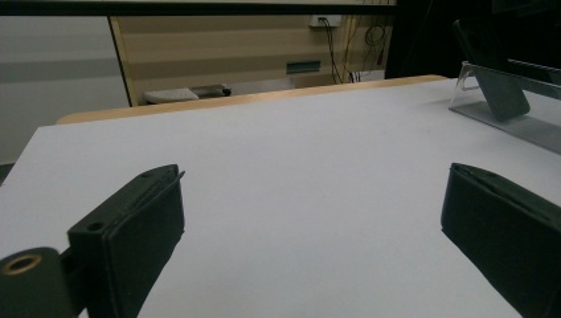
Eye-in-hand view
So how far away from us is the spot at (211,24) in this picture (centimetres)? 131.2 centimetres.
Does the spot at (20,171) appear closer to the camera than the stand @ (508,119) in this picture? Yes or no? Yes.
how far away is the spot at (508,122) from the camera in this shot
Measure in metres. 0.381 metres.
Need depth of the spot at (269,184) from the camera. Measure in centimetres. 26.9 centimetres.
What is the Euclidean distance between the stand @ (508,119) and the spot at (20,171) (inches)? 22.3 inches.
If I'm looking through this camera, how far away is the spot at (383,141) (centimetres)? 35.2 centimetres.
